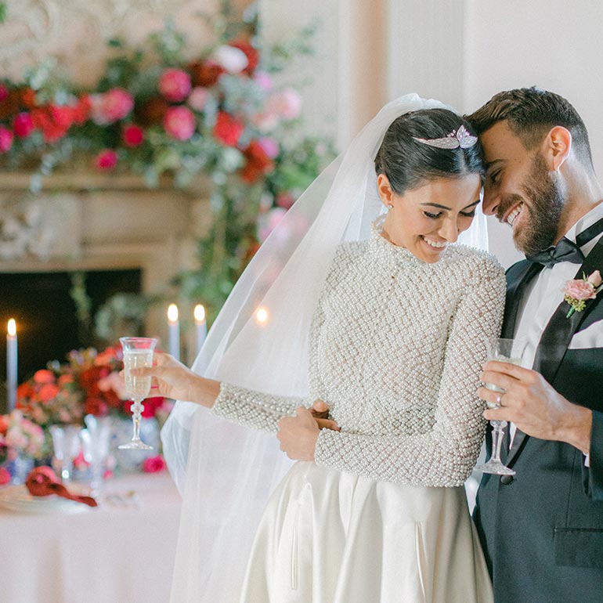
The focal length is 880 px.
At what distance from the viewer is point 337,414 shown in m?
2.14

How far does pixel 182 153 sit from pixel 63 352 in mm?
1429

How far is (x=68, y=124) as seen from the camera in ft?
13.6

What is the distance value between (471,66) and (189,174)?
1.53 m

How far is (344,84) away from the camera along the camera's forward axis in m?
4.46

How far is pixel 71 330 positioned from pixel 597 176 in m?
3.16

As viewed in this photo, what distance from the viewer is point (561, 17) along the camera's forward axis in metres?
2.90

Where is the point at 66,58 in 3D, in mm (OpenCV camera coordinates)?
(-1192, -1236, 4465)

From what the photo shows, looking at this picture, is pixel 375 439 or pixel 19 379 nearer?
pixel 375 439

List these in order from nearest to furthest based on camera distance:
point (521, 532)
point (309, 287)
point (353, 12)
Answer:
point (521, 532), point (309, 287), point (353, 12)

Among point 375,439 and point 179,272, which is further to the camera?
point 179,272

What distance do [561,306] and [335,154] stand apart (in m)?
2.73

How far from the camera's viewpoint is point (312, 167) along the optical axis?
4375 mm

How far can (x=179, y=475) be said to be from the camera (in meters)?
2.53

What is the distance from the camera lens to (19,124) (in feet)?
13.5

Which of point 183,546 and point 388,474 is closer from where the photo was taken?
point 388,474

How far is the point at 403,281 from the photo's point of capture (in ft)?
6.88

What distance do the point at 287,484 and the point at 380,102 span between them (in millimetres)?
2682

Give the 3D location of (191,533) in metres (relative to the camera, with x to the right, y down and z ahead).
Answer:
(-0.30, 0.63, 2.38)

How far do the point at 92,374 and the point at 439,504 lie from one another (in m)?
1.65

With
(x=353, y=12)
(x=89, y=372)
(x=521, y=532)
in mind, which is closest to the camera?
(x=521, y=532)

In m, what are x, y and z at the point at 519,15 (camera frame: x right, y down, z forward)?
(0.78, -1.02, 3.13)

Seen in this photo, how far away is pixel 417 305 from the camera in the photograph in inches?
80.4
